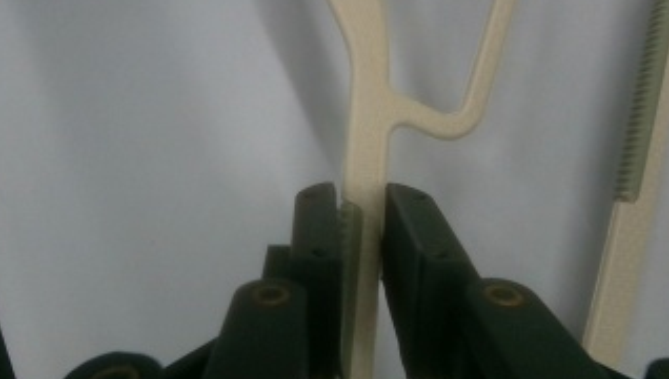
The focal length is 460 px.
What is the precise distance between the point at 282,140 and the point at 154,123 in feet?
0.142

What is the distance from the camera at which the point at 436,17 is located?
0.152m

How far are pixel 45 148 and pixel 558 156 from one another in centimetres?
16.6

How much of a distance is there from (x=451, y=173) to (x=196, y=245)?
82 mm

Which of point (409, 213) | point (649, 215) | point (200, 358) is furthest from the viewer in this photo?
point (649, 215)

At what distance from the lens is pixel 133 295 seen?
0.140 metres

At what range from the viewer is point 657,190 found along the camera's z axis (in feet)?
0.455

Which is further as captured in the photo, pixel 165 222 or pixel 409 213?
pixel 165 222

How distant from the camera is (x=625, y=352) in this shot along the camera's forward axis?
4.65 inches

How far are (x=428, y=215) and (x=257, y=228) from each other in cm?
7.0

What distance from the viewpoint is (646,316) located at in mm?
126

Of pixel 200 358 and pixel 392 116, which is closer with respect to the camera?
pixel 200 358

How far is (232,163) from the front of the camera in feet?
0.479

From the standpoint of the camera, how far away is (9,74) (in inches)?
6.01

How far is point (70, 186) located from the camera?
0.146 m

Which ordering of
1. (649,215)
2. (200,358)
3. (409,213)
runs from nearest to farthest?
1. (200,358)
2. (409,213)
3. (649,215)

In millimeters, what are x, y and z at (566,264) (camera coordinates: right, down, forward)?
(69, 22, 139)

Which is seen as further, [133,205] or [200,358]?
[133,205]

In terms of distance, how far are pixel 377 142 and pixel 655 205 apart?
3.73 inches

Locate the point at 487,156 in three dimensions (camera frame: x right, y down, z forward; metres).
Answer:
(0.047, -0.010, 0.144)

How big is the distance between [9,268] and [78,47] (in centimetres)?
7.7

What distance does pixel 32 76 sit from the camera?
152mm

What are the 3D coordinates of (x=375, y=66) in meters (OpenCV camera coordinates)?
(0.009, -0.028, 0.106)
